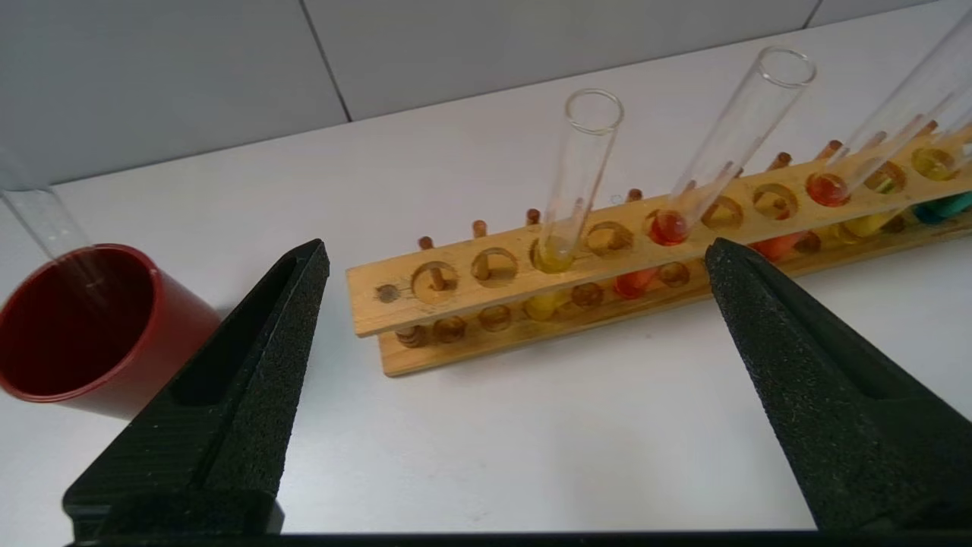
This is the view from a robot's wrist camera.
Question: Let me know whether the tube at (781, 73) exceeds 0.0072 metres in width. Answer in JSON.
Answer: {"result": true}

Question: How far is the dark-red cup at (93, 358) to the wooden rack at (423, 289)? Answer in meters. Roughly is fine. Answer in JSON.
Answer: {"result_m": 0.21}

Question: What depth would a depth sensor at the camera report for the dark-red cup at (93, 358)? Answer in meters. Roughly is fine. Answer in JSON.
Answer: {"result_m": 0.29}

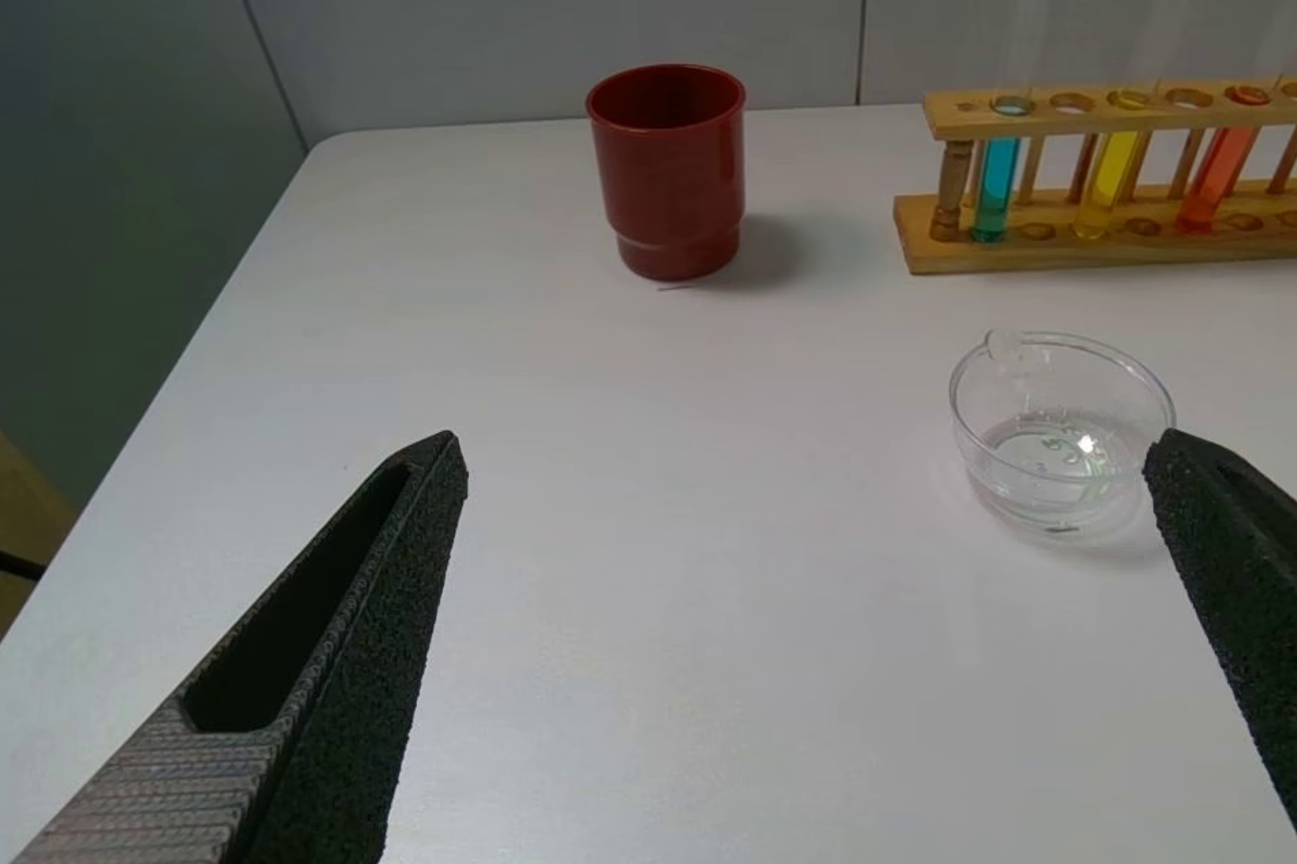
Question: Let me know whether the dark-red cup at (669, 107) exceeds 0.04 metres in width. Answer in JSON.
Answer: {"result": true}

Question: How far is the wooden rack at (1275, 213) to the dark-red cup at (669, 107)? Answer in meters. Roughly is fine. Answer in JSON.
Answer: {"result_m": 0.35}

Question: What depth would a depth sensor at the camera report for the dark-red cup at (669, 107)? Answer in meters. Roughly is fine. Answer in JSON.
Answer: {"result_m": 0.49}

